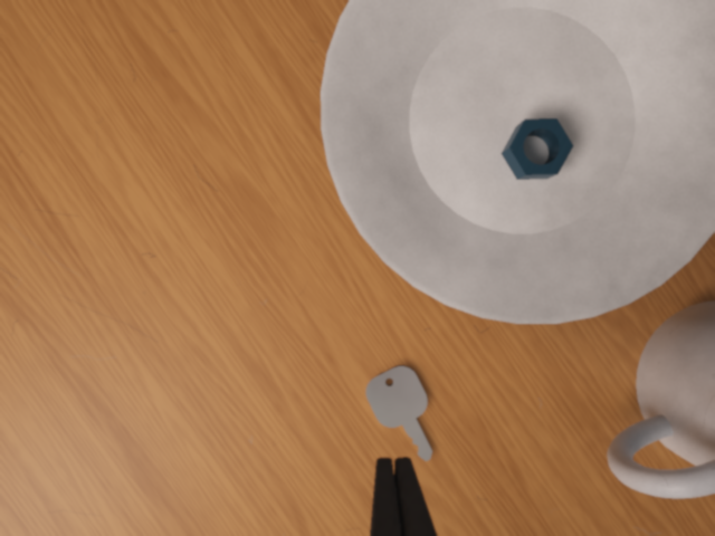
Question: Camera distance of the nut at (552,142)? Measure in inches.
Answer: Roughly 9.5 in

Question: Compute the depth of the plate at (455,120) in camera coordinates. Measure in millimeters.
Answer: Roughly 248 mm

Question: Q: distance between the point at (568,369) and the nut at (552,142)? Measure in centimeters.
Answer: Roughly 11.0 cm

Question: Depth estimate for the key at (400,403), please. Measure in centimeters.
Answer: Roughly 25.1 cm

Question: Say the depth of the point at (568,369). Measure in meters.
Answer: Roughly 0.253 m

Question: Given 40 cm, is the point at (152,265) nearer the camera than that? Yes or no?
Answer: Yes

